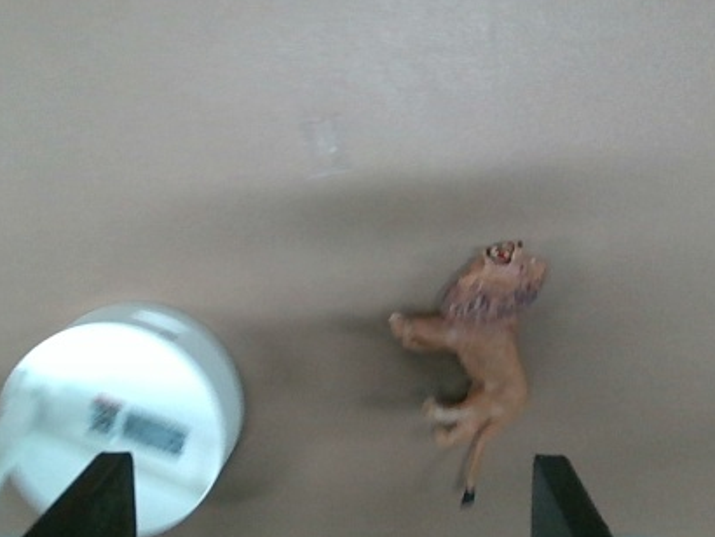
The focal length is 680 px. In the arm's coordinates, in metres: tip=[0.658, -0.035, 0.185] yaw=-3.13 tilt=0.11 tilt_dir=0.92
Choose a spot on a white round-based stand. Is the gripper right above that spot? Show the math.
White round-based stand: pixel (128, 419)
Going straight down, the gripper lands at: (383, 267)
Offset right in the picture ≈ -0.133 m
Offset up in the picture ≈ -0.073 m
Picture right, in the arm's axes = (cos(yaw), sin(yaw)) = (cos(-3.13), sin(-3.13)) = (-1.000, -0.012)
Picture up, in the arm's axes = (-sin(yaw), cos(yaw)) = (0.012, -1.000)
Move = offset right × picture right + offset up × picture up = -0.133 × (-1.000, -0.012) + (-0.073) × (0.012, -1.000) = (0.132, 0.075) m
New position = tip + move = (0.658, -0.035) + (0.132, 0.075) = (0.790, 0.040) m
Distance to move = √(0.132² + 0.075²) = 0.152 m
Lined up (within 0.02 m)? 0.152 ≥ 0.02, so no
